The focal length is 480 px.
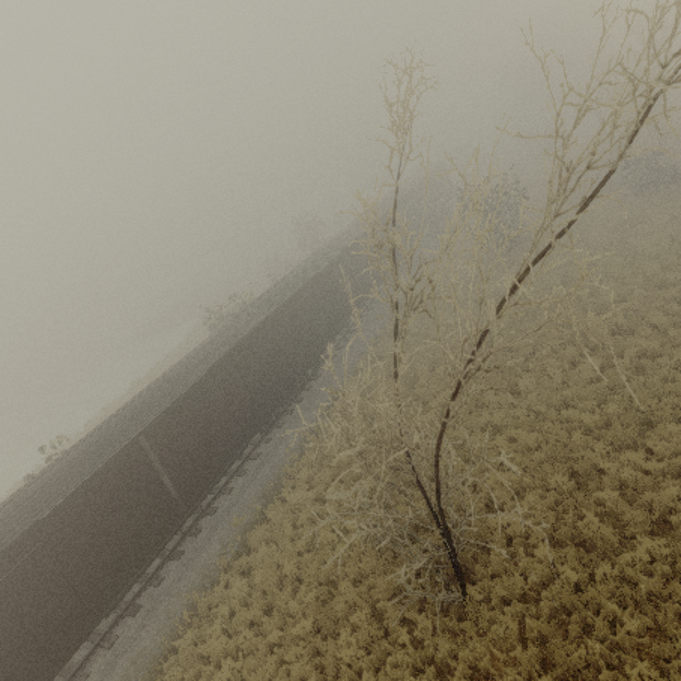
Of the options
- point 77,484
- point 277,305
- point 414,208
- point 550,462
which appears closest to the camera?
point 77,484

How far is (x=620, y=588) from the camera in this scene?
36.4 feet

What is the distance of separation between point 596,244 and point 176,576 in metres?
26.1

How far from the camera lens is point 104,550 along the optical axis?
571 inches

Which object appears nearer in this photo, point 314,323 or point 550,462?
point 550,462

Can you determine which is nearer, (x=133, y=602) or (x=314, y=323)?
(x=133, y=602)

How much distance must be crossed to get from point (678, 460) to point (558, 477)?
2.74 meters

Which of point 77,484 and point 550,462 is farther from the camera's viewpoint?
point 550,462

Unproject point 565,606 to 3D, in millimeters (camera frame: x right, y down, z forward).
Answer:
(4738, 5647, 11701)

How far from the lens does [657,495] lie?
12.6 meters

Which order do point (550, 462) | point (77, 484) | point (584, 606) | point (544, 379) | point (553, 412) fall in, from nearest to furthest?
point (584, 606) → point (77, 484) → point (550, 462) → point (553, 412) → point (544, 379)

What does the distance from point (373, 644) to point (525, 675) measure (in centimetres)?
323

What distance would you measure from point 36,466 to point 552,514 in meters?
33.4

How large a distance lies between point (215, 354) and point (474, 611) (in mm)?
12627

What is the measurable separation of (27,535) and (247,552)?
7.07 m

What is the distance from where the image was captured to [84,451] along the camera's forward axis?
15535 mm

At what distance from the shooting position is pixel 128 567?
15079mm

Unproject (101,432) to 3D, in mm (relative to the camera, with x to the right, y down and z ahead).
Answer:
(-8504, 3202, 16534)

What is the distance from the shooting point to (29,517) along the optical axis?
13.1 meters
